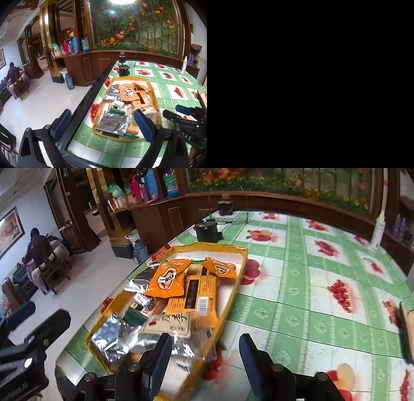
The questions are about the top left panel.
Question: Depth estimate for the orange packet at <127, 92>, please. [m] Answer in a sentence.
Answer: It's roughly 0.279 m from the lens.

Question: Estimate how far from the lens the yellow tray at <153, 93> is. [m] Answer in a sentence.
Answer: I'd estimate 0.266 m.

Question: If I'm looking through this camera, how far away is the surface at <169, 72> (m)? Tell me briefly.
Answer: Around 0.490 m.

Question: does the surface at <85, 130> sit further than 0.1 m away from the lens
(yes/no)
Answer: Yes.

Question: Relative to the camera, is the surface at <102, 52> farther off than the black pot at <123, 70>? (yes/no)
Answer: Yes.

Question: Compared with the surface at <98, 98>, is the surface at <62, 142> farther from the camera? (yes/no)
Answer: No.

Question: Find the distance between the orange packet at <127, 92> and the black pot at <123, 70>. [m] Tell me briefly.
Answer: Roughly 0.202 m in a straight line.

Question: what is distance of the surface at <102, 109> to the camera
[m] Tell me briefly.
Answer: Around 0.265 m.

